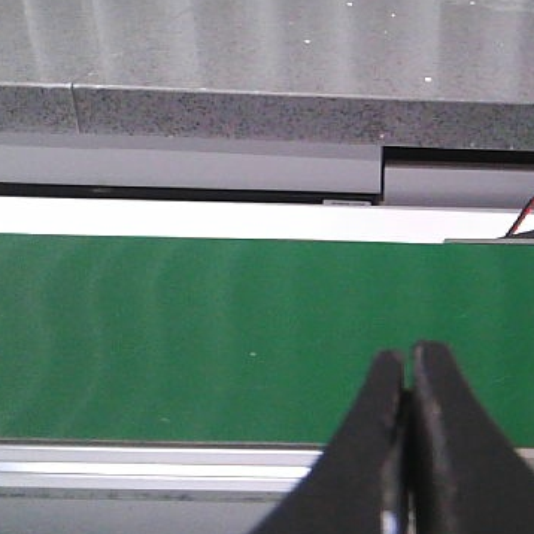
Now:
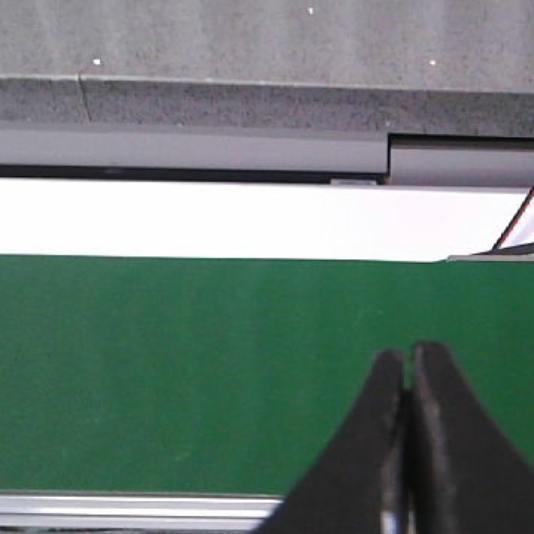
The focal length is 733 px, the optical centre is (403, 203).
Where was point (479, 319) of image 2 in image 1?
[478, 294]
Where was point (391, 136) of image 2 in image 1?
[385, 151]
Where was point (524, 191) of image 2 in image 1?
[519, 209]
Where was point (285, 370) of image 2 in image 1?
[271, 336]
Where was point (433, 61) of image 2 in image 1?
[428, 79]
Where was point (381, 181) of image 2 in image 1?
[374, 202]
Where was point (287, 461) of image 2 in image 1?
[269, 417]
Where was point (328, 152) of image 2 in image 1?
[322, 169]
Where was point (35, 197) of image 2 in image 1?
[18, 210]
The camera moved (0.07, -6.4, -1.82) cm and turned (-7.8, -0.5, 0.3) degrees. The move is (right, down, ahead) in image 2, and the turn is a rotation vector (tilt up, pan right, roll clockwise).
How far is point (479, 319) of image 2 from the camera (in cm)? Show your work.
Same point in image 1: (478, 294)
Lens distortion: small
With the camera's turn undone = (478, 294) rotated by (7.8, 0.5, -0.3) degrees = (484, 193)
Parallax in y = 193 - 319 = -126 px
Pixels from centre = 193 - 203 = -10 px
Depth = (focal length * move down - pixels from centre * move ahead) / parallax = (733 * (-6.4) - (-10) * (-1.82)) / (-126) = (-4691.2 - 18.2) / (-126) = -4709.4 / (-126) = 37.4 cm
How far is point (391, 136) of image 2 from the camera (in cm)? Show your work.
Same point in image 1: (385, 151)
Lens distortion: small
With the camera's turn undone = (385, 151) rotated by (7.8, 0.5, -0.3) degrees = (391, 49)
Parallax in y = 49 - 136 = -87 px
Pixels from centre = 49 - 203 = -154 px
Depth = (focal length * move down - pixels from centre * move ahead) / parallax = (733 * (-6.4) - (-154) * (-1.82)) / (-87) = (-4691.2 - 280.28) / (-87) = -4971.48 / (-87) = 57.1 cm
